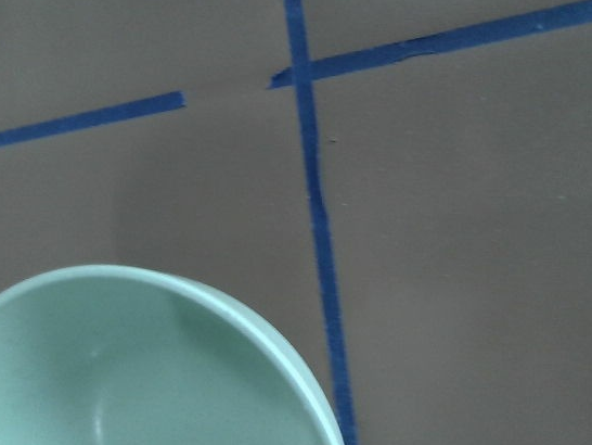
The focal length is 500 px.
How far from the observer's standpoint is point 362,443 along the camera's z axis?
275 mm

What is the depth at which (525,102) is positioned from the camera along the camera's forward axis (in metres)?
0.23

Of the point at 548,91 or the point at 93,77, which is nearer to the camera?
the point at 548,91

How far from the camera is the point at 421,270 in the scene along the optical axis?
10.13 inches

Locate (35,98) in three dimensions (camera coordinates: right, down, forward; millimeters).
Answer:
(-178, -85, 342)

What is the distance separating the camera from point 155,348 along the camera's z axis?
0.19m

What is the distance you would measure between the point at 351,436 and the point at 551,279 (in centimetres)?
13.4

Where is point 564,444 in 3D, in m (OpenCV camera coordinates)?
(0.128, 0.106, 0.240)

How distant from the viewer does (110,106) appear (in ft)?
1.05

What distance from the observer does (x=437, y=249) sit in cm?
25.3

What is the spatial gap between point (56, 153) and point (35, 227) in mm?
55

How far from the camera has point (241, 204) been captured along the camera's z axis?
0.957ft

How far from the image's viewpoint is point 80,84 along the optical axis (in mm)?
327

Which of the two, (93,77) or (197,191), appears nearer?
(197,191)

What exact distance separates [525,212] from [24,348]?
0.722 feet

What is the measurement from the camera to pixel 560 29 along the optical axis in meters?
0.23

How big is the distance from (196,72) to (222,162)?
56 mm

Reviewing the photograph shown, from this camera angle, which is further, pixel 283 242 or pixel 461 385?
pixel 283 242

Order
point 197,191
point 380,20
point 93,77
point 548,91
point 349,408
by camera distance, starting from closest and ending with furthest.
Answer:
point 548,91 < point 380,20 < point 349,408 < point 197,191 < point 93,77

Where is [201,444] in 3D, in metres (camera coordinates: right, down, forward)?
(-0.036, 0.084, 0.191)

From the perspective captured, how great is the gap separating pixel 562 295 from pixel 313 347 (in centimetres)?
12.9

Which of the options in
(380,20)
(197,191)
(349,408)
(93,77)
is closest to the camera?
(380,20)
